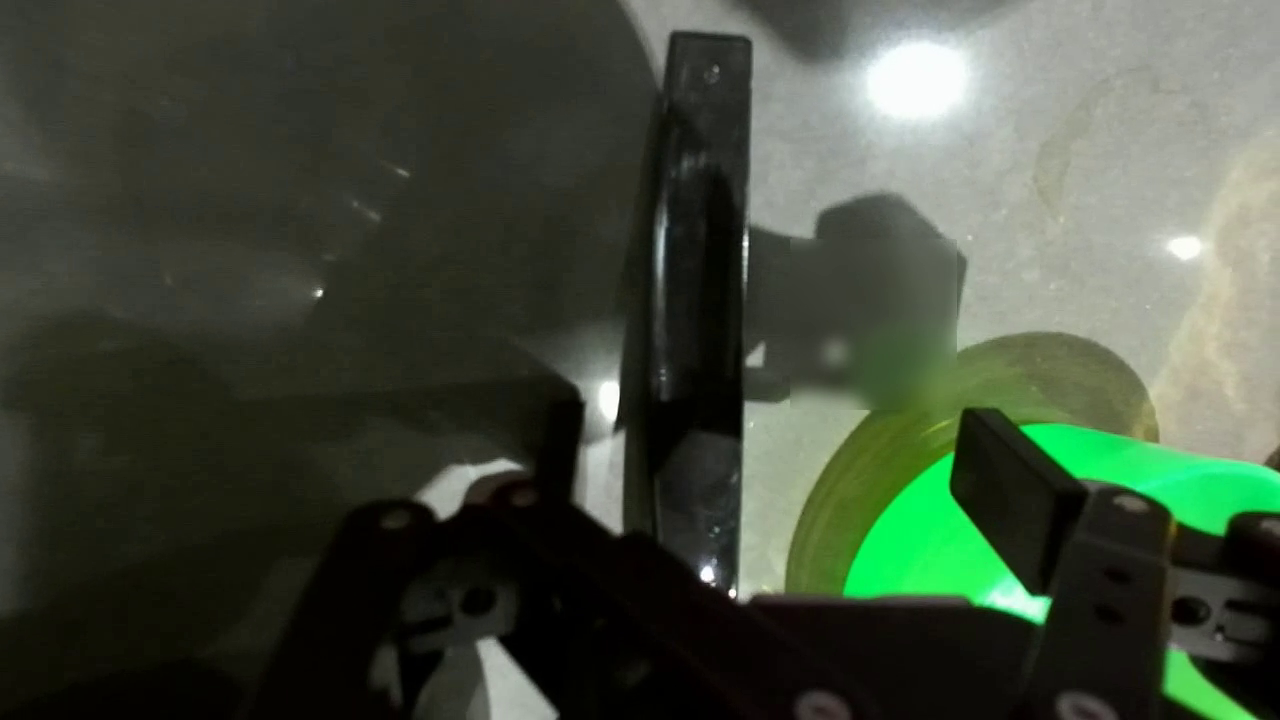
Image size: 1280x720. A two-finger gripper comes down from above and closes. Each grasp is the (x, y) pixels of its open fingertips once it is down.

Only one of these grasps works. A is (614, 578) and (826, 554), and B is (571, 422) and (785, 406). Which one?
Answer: B

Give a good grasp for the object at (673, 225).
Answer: [[596, 413], [772, 374]]

